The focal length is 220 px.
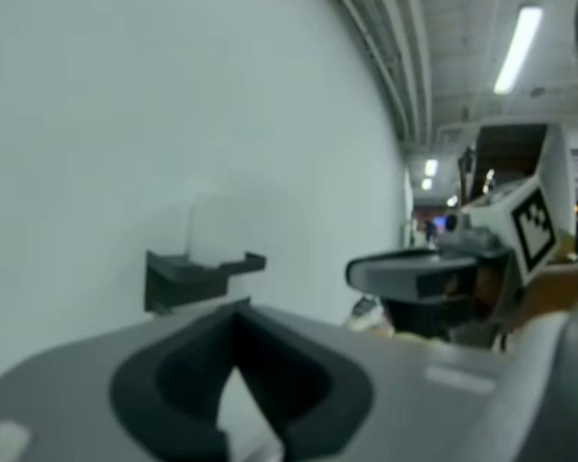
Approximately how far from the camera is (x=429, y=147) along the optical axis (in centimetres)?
347.1

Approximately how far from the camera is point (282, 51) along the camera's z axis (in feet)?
1.65

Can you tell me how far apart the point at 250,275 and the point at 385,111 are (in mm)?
2428

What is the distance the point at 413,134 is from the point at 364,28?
8.277 ft

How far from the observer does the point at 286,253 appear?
22.99 inches

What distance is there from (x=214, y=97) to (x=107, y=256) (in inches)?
12.64

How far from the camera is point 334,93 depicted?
0.84m

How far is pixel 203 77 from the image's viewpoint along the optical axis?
30.2 centimetres

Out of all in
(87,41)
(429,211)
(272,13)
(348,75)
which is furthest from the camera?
(429,211)

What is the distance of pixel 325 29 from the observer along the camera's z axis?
2.595 ft

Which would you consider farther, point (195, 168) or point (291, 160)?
point (291, 160)

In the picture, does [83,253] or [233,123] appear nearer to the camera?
[83,253]

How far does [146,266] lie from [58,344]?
162mm

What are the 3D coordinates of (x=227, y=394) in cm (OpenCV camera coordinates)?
(-12.0, 38.8, 44.6)

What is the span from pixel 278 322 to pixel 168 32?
1.402 feet

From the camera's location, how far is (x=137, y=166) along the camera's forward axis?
238 millimetres

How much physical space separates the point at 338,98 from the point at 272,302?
0.87m

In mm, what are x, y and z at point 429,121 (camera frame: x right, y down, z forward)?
(1950, -1350, 2580)

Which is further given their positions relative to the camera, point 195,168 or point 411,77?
point 411,77

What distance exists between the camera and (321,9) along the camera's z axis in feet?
2.53

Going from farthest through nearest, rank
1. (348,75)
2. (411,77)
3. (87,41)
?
(411,77), (348,75), (87,41)

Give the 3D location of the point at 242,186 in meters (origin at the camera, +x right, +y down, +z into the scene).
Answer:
(-0.091, -0.087, 0.417)

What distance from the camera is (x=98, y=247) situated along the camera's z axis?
20.7 centimetres
